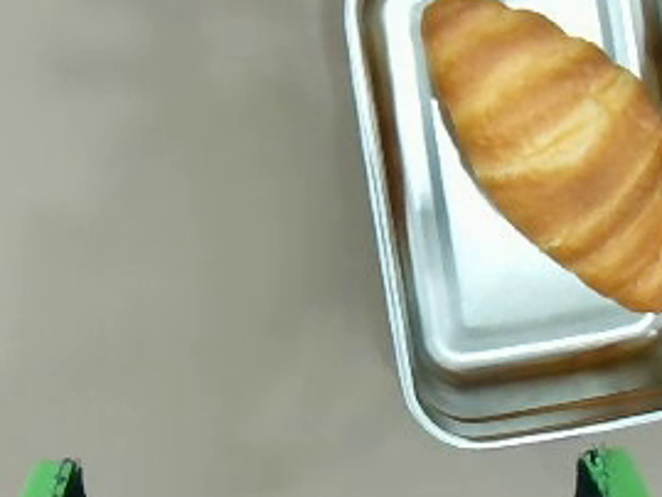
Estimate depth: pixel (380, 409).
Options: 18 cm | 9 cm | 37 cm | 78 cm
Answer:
37 cm
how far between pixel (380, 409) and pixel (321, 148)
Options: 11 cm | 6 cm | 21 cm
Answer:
11 cm
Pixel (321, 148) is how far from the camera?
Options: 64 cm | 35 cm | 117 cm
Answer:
35 cm
